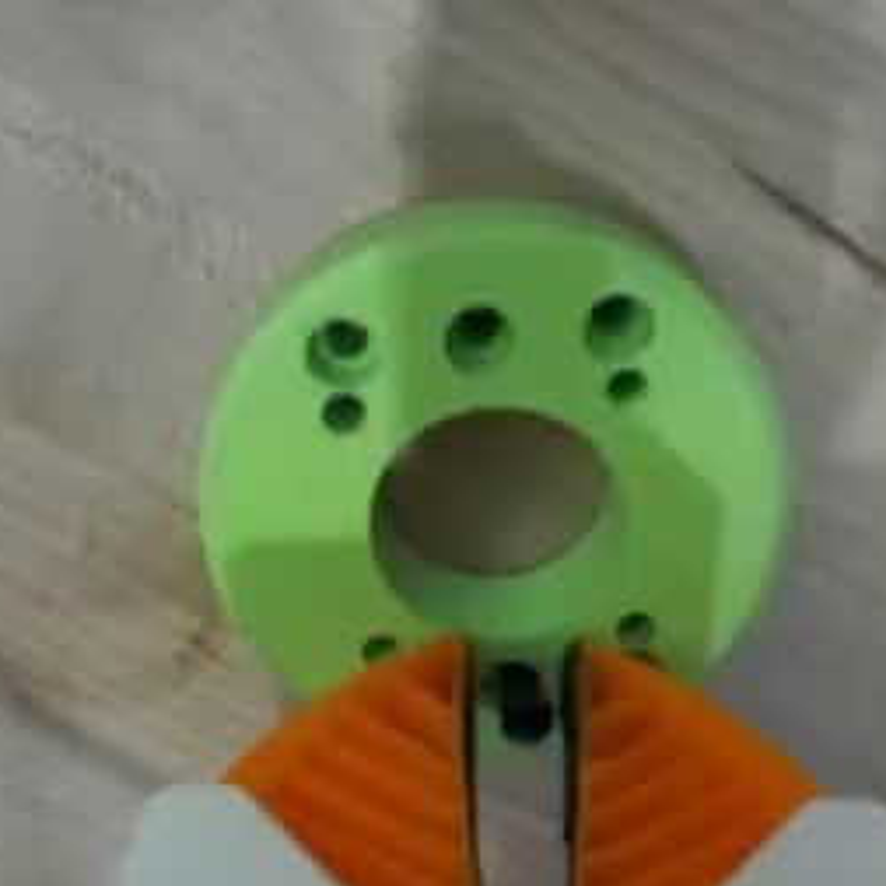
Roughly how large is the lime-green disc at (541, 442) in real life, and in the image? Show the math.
Physical span: about 8.2 cm
Edges: (205, 457), (779, 432)
Span in pixels = sqrt((779 - 205)^2 + (457 - 432)^2) = 575 px
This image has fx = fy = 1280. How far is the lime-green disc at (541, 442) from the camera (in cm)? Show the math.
Distance from the camera = focal length * physical span / span in pixels = 1280 * 8.2 / 575 = 18.3 cm
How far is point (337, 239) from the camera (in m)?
0.18
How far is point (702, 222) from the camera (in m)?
0.19
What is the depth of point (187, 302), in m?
0.19
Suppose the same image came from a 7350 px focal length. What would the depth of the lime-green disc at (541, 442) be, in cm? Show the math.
Distance from the camera = focal length * physical span / span in pixels = 7350 * 8.2 / 575 = 104.8 cm
